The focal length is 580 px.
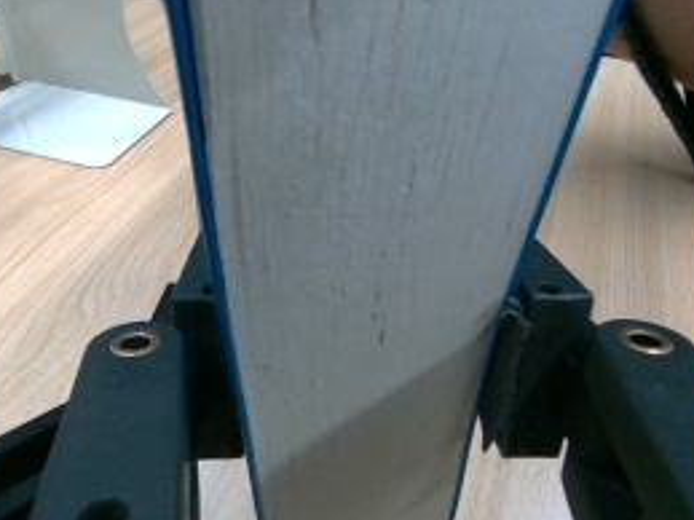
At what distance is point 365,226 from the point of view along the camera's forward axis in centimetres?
6.6

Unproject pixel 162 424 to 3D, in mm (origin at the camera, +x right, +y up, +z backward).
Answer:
(-20, -17, -60)

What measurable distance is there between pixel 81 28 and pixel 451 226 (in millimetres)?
413

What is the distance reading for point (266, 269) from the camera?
0.066 meters

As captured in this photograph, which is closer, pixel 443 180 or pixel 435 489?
pixel 443 180

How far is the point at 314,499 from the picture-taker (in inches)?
3.56

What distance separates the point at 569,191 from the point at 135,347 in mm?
335

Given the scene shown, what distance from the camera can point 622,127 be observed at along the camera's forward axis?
432 mm

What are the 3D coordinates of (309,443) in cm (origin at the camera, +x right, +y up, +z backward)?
(-0.6, -2.7, -8.5)

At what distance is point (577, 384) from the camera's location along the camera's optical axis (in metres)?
0.083

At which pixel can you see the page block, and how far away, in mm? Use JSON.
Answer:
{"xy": [379, 213], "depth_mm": 65}

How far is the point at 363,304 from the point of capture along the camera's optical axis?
0.072m

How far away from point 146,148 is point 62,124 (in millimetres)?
70

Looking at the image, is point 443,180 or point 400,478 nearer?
point 443,180

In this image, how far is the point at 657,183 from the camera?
376mm

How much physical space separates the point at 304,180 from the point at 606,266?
11.30 inches

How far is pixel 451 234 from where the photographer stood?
70mm

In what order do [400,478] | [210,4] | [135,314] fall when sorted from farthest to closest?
[135,314], [400,478], [210,4]
